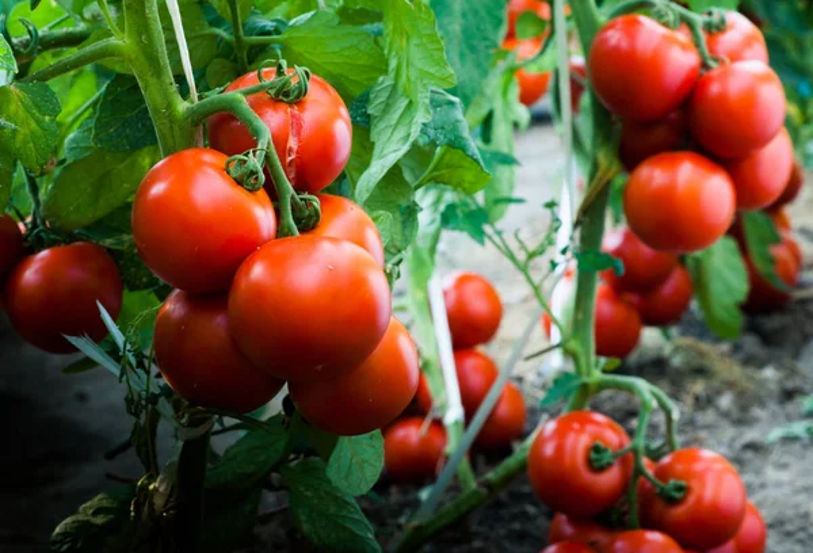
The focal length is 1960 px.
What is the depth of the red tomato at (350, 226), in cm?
103.1
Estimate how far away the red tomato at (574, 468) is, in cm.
130.0
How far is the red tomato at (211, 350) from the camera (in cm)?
103.0
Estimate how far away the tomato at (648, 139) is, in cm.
134.9
